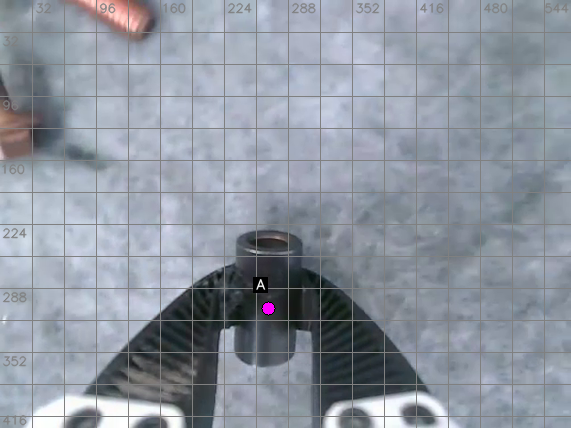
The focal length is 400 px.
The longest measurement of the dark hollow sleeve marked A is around 1.5 inches.
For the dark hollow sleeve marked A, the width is 0.6 inches.
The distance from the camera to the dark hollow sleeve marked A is 4.3 inches.
